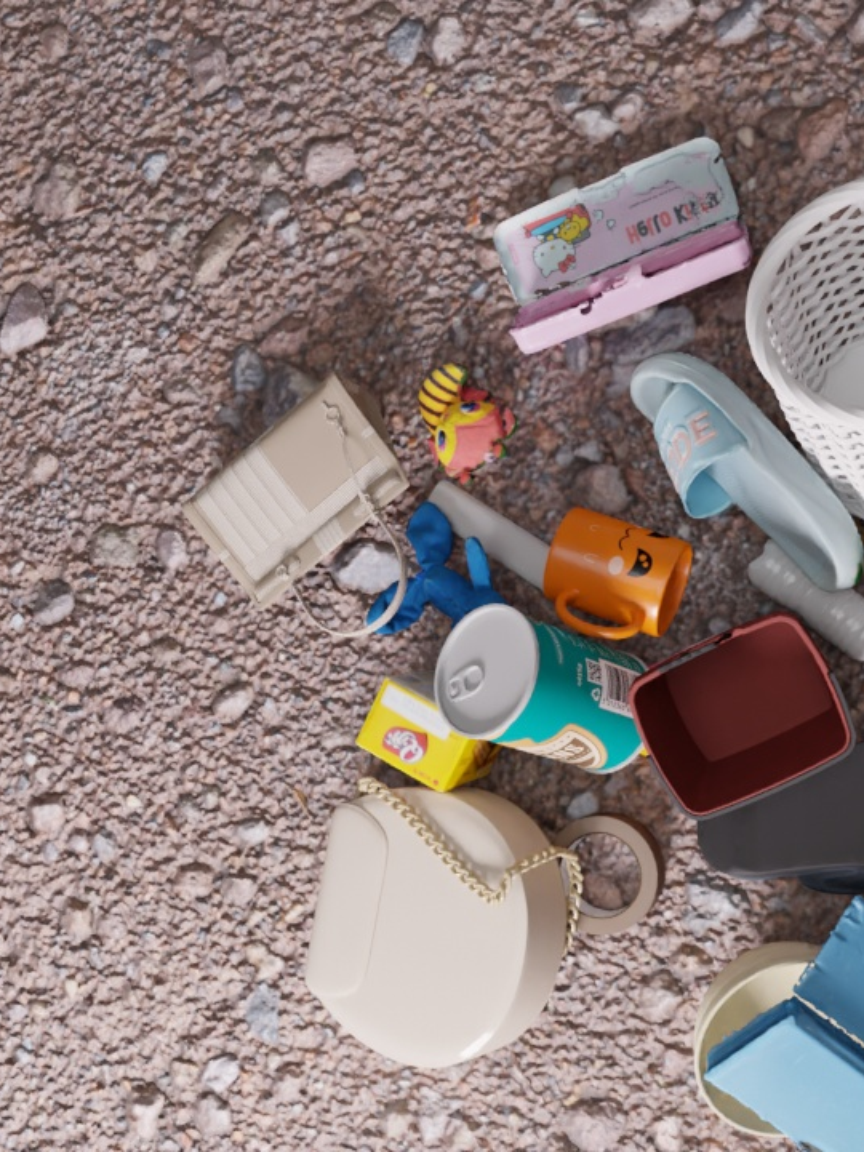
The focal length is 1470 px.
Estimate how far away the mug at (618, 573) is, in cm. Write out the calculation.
Edges: (546, 556), (681, 600)
Actual size ≈ 11.0 cm
Apparent size = sqrt((681 - 546)^2 + (600 - 556)^2) = 142 px
Depth = focal length * actual size / apparent size = 1470 * 11.0 / 142 = 113.9 cm
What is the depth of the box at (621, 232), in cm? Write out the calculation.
Edges: (512, 289), (736, 196)
Actual size ≈ 19.3 cm
Apparent size = sqrt((736 - 512)^2 + (289 - 196)^2) = 243 px
Depth = focal length * actual size / apparent size = 1470 * 19.3 / 243 = 116.8 cm
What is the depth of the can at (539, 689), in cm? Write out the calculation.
Edges: (433, 679), (642, 739)
Actual size ≈ 16.5 cm
Apparent size = sqrt((642 - 433)^2 + (739 - 679)^2) = 217 px
Depth = focal length * actual size / apparent size = 1470 * 16.5 / 217 = 111.8 cm
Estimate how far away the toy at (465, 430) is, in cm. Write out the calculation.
Edges: (422, 382), (500, 454)
Actual size ≈ 8.7 cm
Apparent size = sqrt((500 - 422)^2 + (454 - 382)^2) = 106 px
Depth = focal length * actual size / apparent size = 1470 * 8.7 / 106 = 120.7 cm
